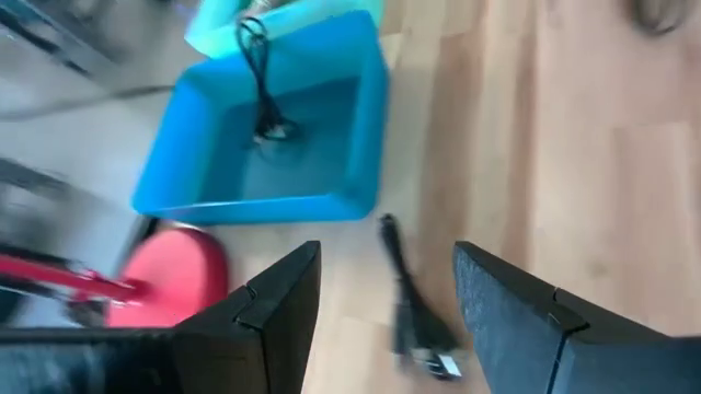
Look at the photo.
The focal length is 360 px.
Operator question: is the blue bin at [220, 180] on the right of the gripper?

no

Move the end effector until it points at the teal bin at [210, 37] — how far in each direction, sideways and vertical?

0.190 m left / 0.096 m up

What distance along the pointing axis separates the jaws from the teal bin at [210, 37]?

0.386 m

